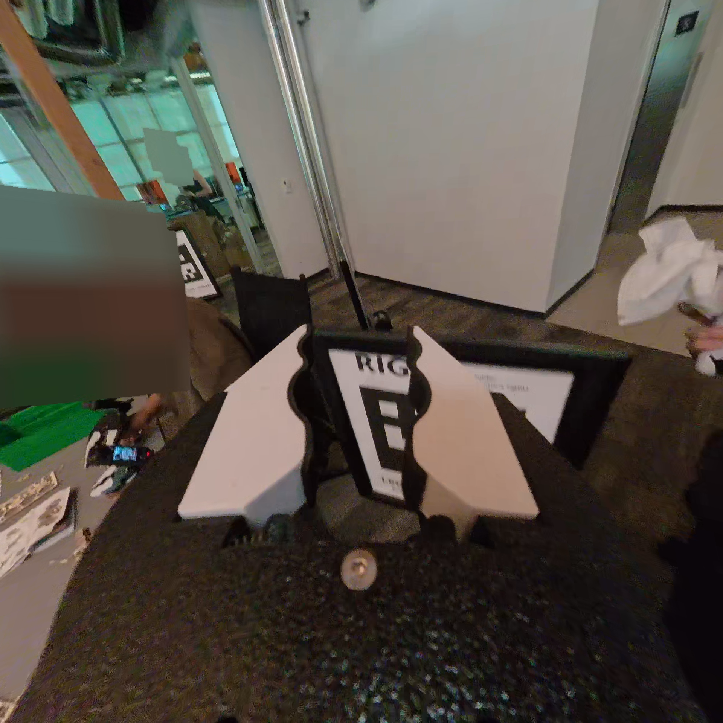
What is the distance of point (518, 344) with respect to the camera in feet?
0.713

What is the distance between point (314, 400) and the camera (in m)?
1.021

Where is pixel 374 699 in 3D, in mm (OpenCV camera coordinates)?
(2, 42, 38)

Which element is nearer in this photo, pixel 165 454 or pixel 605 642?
pixel 605 642

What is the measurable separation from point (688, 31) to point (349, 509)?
428.4cm

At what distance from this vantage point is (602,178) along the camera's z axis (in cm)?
209.1

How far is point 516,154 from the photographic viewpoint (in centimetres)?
186.4

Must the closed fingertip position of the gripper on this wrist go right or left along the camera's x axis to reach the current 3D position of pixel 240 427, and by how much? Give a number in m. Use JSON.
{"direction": "left", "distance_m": 0.033}

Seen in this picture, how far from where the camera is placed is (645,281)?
346 millimetres

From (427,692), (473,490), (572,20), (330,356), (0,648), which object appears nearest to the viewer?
(427,692)

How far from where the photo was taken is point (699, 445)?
1.326 metres

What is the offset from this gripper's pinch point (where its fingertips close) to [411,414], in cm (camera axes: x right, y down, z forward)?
(5.1, 6.9, 15.8)

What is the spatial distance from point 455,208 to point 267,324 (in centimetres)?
194.2

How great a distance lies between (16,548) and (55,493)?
0.161m

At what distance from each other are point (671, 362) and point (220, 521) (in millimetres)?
2414

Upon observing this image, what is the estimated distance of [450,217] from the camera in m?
2.405

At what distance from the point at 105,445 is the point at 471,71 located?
100.92 inches

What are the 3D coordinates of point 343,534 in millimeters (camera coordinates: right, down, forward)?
(-78, 757, 1324)

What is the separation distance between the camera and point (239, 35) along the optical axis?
104.87 inches

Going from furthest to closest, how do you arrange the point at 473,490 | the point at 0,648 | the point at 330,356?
1. the point at 0,648
2. the point at 330,356
3. the point at 473,490

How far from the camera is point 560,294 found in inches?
91.12

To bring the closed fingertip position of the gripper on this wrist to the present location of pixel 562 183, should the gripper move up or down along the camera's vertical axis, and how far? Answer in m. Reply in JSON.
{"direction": "up", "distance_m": 1.029}

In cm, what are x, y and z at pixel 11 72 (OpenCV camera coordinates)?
(-300.7, -248.9, 260.9)

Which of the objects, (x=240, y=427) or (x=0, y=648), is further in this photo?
(x=0, y=648)

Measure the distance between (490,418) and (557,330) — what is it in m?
2.468

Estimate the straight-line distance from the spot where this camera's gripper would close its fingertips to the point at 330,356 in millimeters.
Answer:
149
